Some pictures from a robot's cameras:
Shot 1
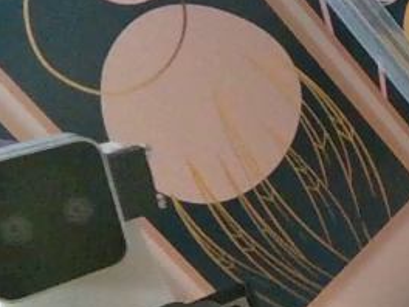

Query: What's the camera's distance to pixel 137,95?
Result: ~79.3 cm
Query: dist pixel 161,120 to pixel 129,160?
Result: ~59.0 cm
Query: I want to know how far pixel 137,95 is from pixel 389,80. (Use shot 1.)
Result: ~34.4 cm
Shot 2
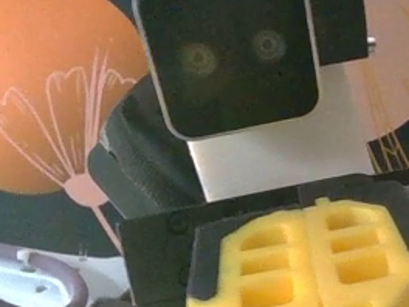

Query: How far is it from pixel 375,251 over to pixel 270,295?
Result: ~2.3 cm
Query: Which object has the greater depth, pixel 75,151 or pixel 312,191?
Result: pixel 75,151
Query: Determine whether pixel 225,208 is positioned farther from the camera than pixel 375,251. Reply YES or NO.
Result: YES
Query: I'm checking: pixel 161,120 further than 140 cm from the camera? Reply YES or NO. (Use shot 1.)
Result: NO
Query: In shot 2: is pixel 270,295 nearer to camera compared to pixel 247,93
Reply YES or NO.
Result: YES
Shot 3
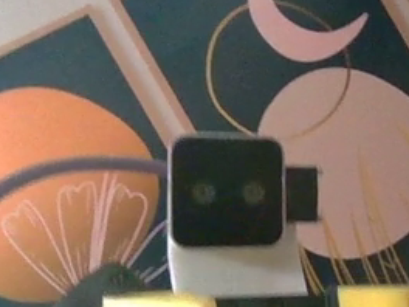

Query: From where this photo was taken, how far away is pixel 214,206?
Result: ~22.7 cm
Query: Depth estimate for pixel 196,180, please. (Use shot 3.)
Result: ~22.8 cm
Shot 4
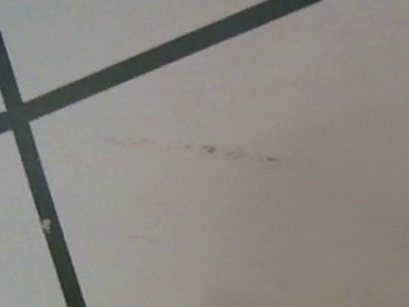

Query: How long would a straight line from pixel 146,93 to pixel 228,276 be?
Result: ~3.8 cm
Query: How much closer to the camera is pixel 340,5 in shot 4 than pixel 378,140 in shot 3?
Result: 69.1 cm
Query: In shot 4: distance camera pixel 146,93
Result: ~12.1 cm
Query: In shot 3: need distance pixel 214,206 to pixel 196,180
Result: ~1.2 cm
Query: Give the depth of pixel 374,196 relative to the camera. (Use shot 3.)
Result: ~78.6 cm
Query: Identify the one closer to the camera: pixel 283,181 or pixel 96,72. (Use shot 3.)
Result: pixel 283,181
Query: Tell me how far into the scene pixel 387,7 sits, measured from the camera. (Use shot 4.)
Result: ~10.6 cm
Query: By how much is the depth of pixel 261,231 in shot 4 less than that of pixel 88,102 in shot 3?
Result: 70.2 cm
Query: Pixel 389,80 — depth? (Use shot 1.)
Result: ~84.4 cm
